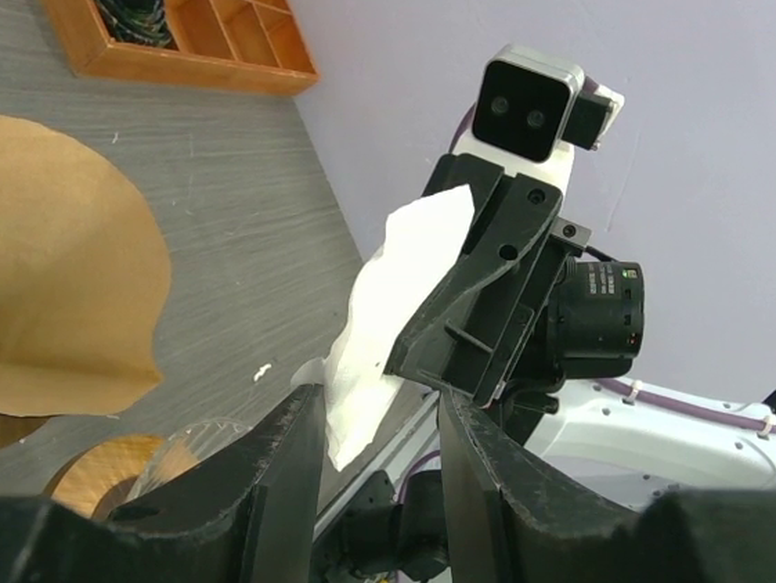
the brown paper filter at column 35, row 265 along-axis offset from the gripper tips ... 9 centimeters
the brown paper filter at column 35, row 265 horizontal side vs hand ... Left
